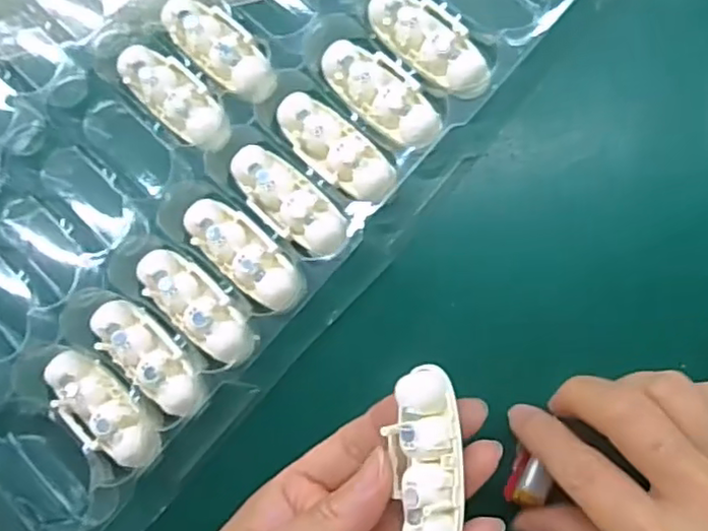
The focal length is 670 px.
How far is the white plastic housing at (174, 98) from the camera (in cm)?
30.1
